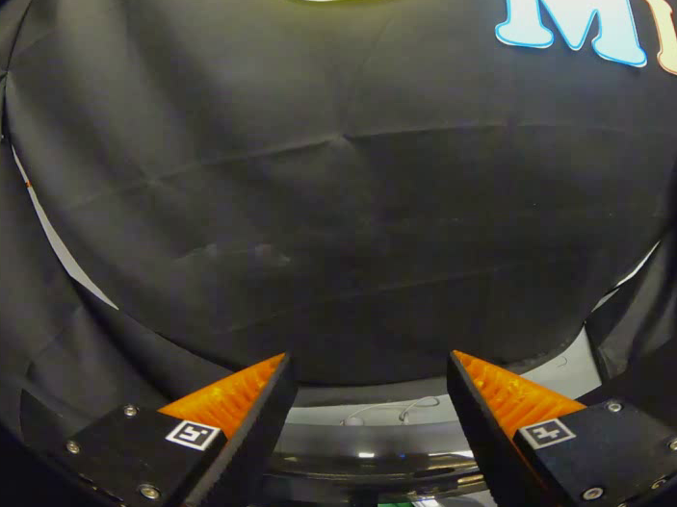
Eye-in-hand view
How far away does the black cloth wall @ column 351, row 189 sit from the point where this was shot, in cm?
54.8 cm

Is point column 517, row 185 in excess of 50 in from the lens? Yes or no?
no

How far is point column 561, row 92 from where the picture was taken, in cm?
40.7 cm

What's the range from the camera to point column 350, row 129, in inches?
19.1 in

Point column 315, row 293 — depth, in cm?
66.4 cm

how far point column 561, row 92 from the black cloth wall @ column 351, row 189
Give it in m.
0.470 m

